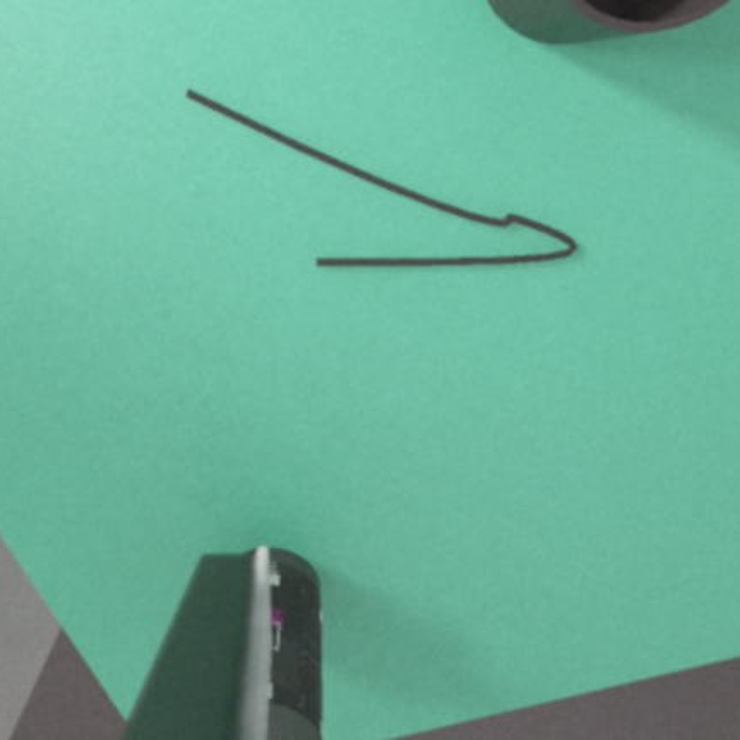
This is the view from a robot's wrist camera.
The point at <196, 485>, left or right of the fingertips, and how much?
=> left by 10.7 centimetres
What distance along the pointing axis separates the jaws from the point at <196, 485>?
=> about 29.1 centimetres
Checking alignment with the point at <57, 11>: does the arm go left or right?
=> left
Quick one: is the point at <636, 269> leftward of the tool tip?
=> nope
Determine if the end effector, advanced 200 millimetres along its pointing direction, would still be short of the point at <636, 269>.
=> yep
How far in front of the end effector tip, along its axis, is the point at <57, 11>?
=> about 29.1 centimetres
